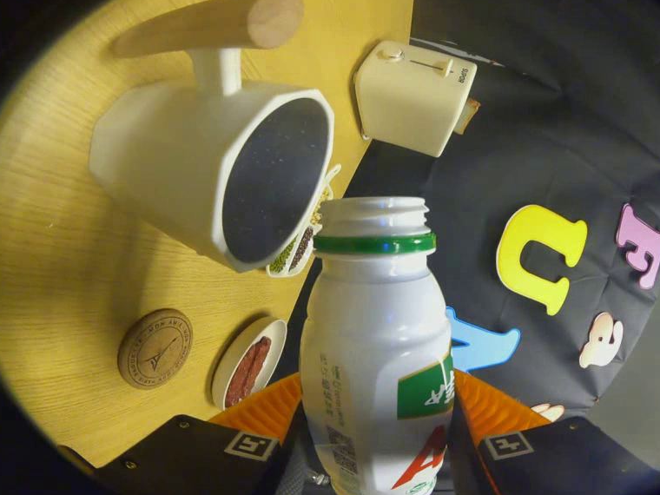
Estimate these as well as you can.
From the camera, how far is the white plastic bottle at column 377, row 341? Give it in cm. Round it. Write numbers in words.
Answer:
Eight centimetres
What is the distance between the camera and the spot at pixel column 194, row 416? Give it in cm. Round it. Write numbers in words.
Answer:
Thirty centimetres
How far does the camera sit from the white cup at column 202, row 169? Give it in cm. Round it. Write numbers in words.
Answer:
Eight centimetres
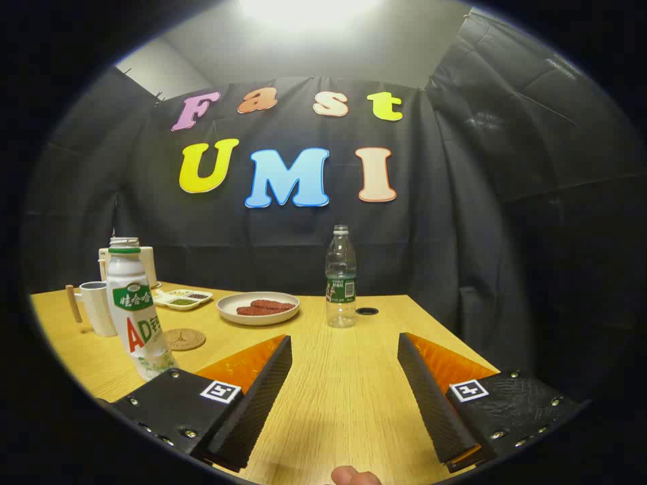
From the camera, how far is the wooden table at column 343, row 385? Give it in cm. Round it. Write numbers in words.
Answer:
Twenty centimetres
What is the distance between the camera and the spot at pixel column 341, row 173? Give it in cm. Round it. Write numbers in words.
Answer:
Eighty-five centimetres
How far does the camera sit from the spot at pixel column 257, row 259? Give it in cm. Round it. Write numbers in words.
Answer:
Eighty-four centimetres
